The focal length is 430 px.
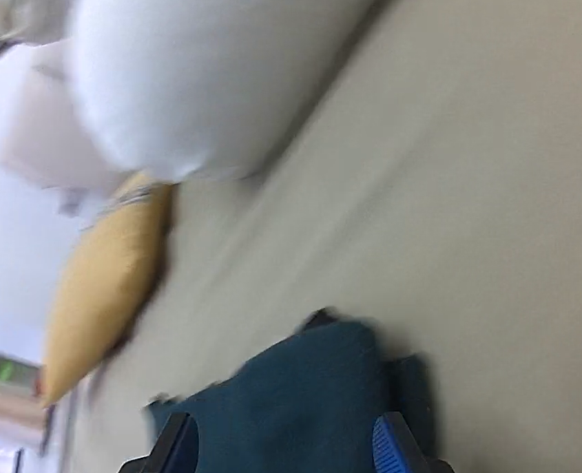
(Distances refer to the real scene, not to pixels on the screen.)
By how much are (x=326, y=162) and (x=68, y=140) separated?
203.4 centimetres

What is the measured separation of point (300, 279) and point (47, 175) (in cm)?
222.6

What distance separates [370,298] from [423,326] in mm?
36

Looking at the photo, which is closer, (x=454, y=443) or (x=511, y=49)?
(x=454, y=443)

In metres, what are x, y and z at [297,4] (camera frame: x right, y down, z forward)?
(0.005, -0.162, 0.264)

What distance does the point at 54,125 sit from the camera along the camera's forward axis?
1833 millimetres

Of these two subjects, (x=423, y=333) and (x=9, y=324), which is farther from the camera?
(x=9, y=324)

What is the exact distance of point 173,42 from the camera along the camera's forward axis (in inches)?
10.04

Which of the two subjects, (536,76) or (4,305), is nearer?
(536,76)

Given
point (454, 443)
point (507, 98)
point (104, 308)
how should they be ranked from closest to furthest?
point (454, 443)
point (507, 98)
point (104, 308)

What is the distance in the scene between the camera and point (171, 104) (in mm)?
282

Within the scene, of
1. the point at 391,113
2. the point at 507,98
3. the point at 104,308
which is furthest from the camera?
the point at 104,308

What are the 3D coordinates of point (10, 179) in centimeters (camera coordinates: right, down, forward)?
(-152.3, -38.6, 197.0)

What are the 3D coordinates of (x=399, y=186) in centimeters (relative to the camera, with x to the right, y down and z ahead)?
(5.1, -2.5, 19.8)

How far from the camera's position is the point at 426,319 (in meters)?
0.146

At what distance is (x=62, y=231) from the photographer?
7.102 ft

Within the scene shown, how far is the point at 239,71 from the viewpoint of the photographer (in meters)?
0.281

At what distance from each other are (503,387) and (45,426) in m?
2.969

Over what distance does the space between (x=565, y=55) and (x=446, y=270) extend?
10.8 cm

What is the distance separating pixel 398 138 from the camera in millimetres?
219

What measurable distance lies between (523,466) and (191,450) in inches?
3.52

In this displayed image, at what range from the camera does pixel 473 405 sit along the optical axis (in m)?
0.112

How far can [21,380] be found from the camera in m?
2.357
